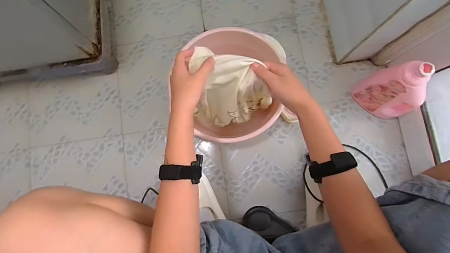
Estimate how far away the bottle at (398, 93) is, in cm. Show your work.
Edges: (355, 101), (435, 66)
True size ≈ 22.0 cm
Size in pixels = √((435 - 355)² + (101 - 66)²) = 87 px
Focal length ≈ 220 px
Distance from the camera = focal length × true size / size in pixels = 220 × 22.0 / 87 = 55.6 cm
